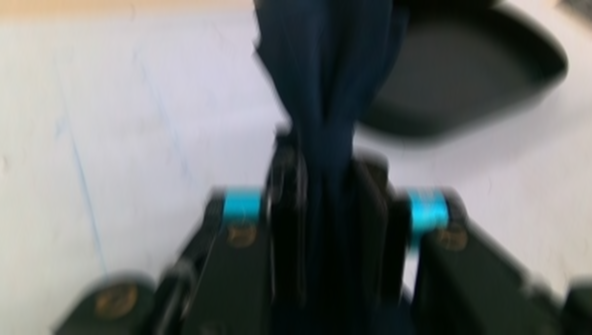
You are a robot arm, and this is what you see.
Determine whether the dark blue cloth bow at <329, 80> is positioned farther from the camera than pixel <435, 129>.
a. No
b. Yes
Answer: a
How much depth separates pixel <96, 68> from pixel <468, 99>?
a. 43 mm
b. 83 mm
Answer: b
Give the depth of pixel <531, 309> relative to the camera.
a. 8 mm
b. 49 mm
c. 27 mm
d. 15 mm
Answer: b
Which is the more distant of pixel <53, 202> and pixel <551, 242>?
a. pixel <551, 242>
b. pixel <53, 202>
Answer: a
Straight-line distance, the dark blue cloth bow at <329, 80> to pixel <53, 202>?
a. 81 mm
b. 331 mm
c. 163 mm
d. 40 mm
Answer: c
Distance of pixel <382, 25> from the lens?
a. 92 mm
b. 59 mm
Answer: a
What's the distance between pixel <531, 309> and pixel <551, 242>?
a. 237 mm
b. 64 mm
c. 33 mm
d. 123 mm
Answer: a
